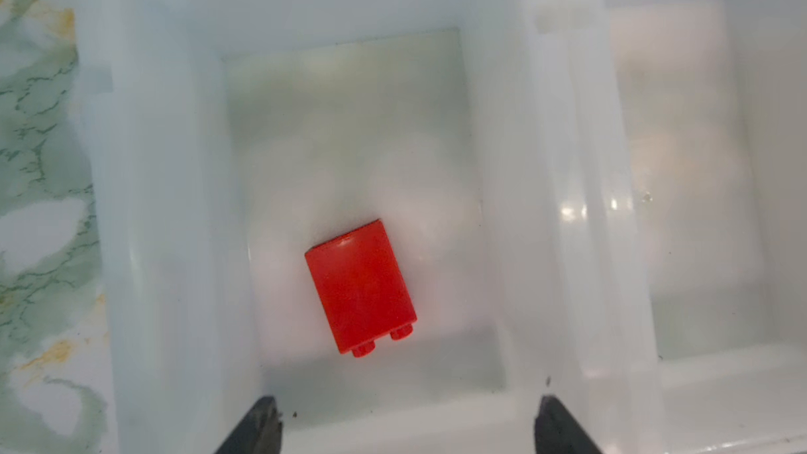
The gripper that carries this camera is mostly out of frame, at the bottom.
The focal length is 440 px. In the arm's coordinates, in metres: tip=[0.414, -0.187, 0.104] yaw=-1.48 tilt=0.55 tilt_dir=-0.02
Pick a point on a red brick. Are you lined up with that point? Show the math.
Red brick: pixel (361, 287)
Where the gripper would land: (385, 327)
Error right in the image ~ -0.009 m
Error up in the image ~ 0.014 m
Image right, in the arm's axes = (cos(yaw), sin(yaw)) = (cos(-1.48), sin(-1.48)) = (0.091, -0.996)
Image up, in the arm's axes = (-sin(yaw), cos(yaw)) = (0.996, 0.091)
Move = error right * image right + error up * image up = -0.009 * (0.091, -0.996) + 0.014 * (0.996, 0.091) = (0.013, 0.010) m
Goal = tip + move = (0.414, -0.187) + (0.013, 0.010) = (0.427, -0.177) m
Length of the move = sqrt(0.013**2 + 0.010**2) = 0.016 m
Lined up (within 0.02 m)? 0.016 < 0.02, so yes
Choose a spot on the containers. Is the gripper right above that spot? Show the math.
Containers: pixel (167, 181)
Where the gripper would land: (385, 327)
Error right in the image ~ -0.062 m
Error up in the image ~ 0.050 m
Image right, in the arm's axes = (cos(yaw), sin(yaw)) = (cos(-1.48), sin(-1.48)) = (0.091, -0.996)
Image up, in the arm's axes = (-sin(yaw), cos(yaw)) = (0.996, 0.091)
Move = error right * image right + error up * image up = -0.062 * (0.091, -0.996) + 0.050 * (0.996, 0.091) = (0.044, 0.066) m
Goal = tip + move = (0.414, -0.187) + (0.044, 0.066) = (0.458, -0.121) m
Length of the move = sqrt(0.044**2 + 0.066**2) = 0.079 m
Lined up (within 0.02 m)? 0.079 >= 0.02, so no
